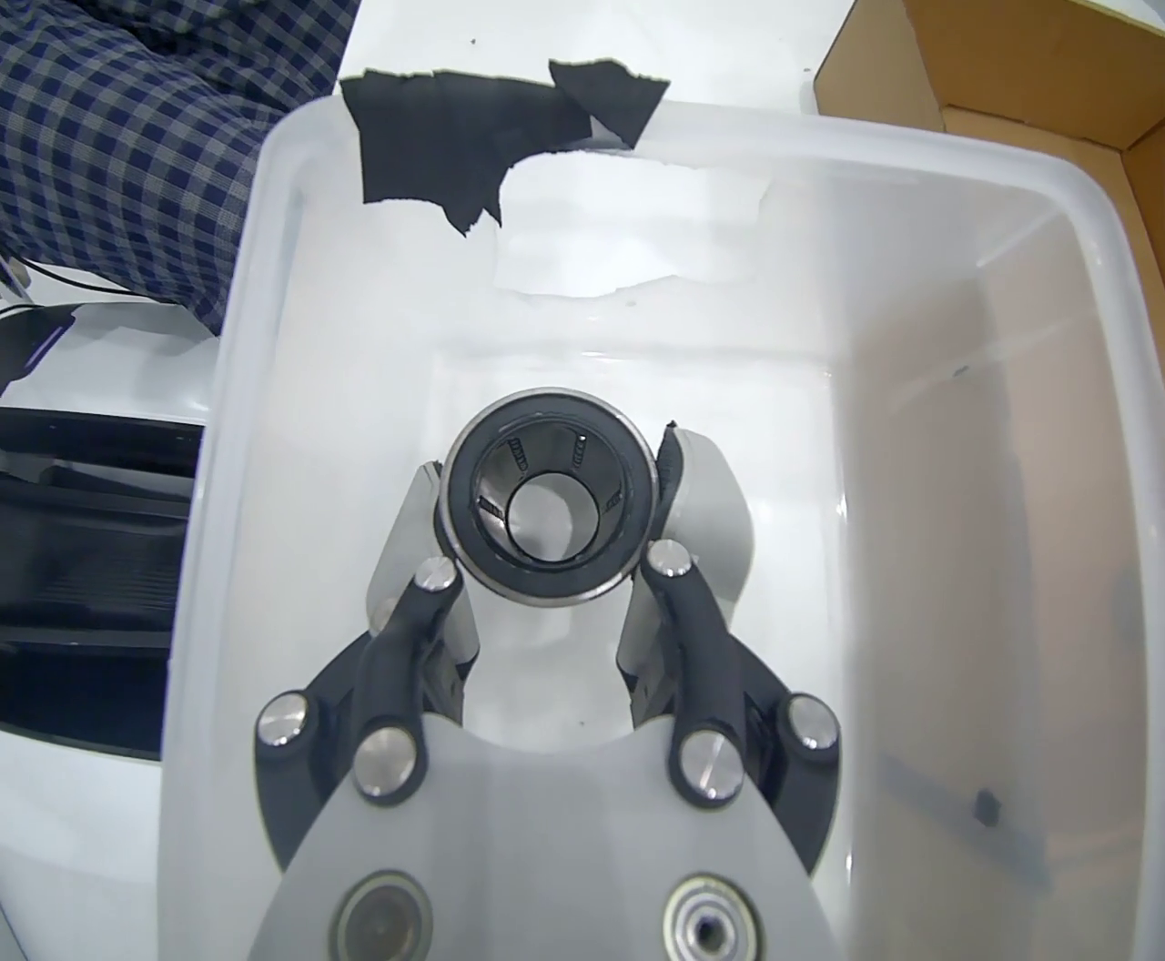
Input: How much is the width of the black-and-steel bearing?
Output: roughly 5.2 cm
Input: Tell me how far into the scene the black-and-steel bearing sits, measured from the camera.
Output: roughly 10.7 cm
